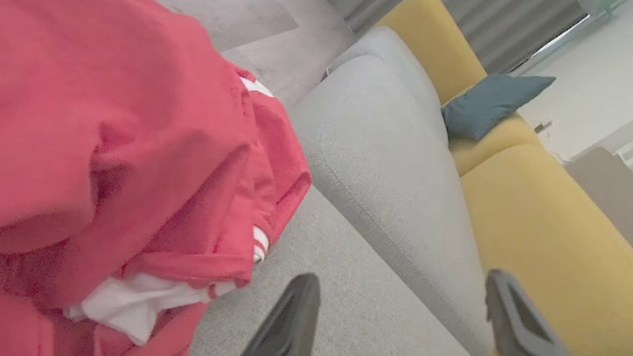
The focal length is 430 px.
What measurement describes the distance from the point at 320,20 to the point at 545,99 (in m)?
1.485

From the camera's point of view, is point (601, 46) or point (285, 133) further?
point (601, 46)

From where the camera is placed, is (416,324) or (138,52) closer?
(138,52)

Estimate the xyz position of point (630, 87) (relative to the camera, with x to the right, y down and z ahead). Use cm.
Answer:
(153.3, -47.0, 193.1)

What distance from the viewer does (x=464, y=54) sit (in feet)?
8.970

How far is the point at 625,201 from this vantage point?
1.348 meters

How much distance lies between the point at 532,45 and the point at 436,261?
11.021ft

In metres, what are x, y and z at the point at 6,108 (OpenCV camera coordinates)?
(-0.101, -0.022, 0.163)

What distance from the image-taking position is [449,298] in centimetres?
70.4

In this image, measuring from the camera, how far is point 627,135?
5.613 feet

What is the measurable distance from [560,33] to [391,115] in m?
3.088

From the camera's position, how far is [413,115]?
4.287 ft

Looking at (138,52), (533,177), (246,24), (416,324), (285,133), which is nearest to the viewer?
(138,52)

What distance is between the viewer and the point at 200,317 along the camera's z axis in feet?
0.720

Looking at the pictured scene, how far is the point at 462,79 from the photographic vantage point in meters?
2.730

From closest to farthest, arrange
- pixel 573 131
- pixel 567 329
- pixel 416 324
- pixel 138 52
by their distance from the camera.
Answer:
pixel 138 52
pixel 416 324
pixel 567 329
pixel 573 131

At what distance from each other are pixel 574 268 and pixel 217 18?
1.356m

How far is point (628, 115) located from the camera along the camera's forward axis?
68.75 inches

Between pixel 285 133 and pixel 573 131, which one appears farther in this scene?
pixel 573 131

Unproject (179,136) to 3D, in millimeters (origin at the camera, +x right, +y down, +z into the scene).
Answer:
(-50, -15, 175)

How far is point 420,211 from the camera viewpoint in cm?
77.2

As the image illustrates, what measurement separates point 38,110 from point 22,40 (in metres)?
0.034

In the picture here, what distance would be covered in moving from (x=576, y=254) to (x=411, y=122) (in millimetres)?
567
